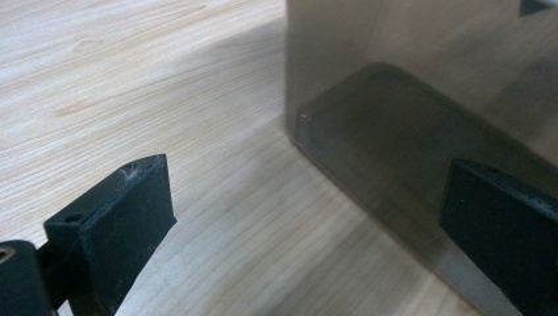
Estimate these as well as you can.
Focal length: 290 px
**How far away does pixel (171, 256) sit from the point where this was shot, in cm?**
~13.6cm

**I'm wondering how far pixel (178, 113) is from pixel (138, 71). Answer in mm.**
~51mm

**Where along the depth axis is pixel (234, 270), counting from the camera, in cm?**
~13.5cm

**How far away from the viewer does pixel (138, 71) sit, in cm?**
~20.3cm

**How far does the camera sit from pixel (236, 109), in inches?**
~7.5in

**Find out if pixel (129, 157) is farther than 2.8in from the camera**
yep

